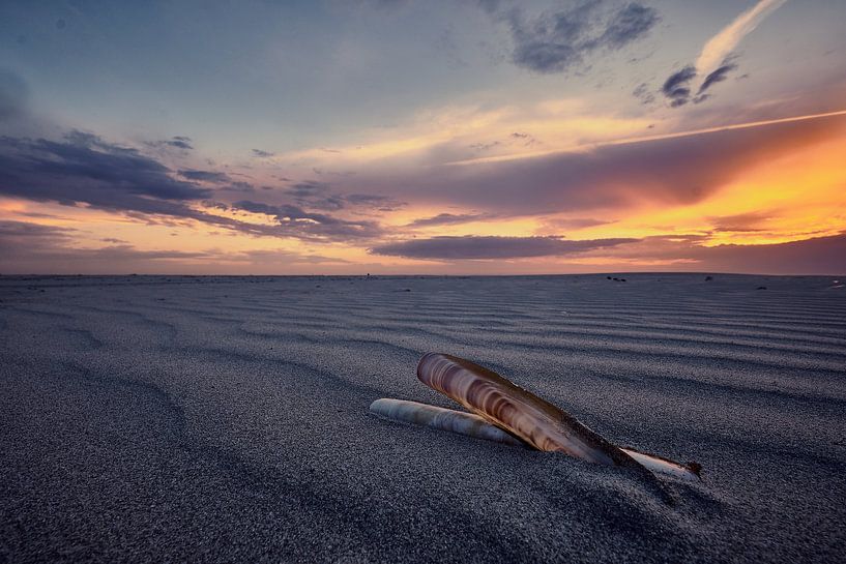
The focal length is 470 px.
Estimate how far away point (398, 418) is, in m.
0.224
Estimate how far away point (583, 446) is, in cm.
17.4
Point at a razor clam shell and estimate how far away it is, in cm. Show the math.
Position in the image: (494, 432)
Edge pixels: (370, 407), (696, 475)
Size in pixels = sqrt((696 - 370)**2 + (475 - 407)**2) = 333 px
Actual size ~ 15.0 cm
Distance from the camera = focal length * actual size / size in pixels = 470 * 15.0 / 333 = 21.2 cm
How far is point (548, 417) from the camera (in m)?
0.182
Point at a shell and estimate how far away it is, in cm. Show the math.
Position in the image: (531, 415)
Edge pixels: (417, 365), (697, 477)
Size in pixels = sqrt((697 - 417)**2 + (477 - 365)**2) = 302 px
Actual size ~ 11.7 cm
Distance from the camera = focal length * actual size / size in pixels = 470 * 11.7 / 302 = 18.2 cm
